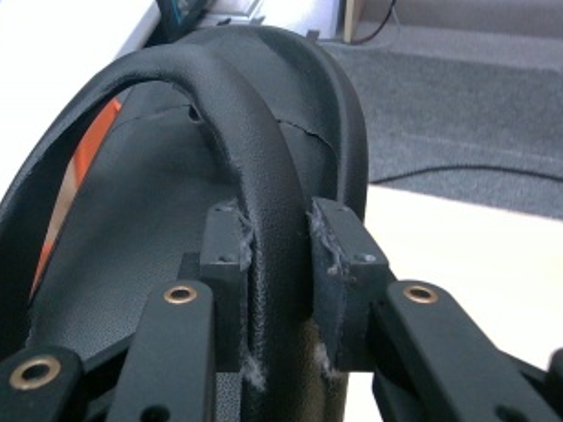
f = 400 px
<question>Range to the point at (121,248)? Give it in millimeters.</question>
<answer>159 millimeters.</answer>
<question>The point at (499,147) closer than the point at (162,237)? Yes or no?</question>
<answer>No.</answer>
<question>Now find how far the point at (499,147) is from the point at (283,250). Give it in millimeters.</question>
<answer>1263 millimeters.</answer>
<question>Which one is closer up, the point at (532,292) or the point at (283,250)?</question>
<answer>The point at (283,250).</answer>
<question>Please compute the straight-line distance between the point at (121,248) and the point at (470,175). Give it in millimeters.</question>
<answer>1144 millimeters.</answer>
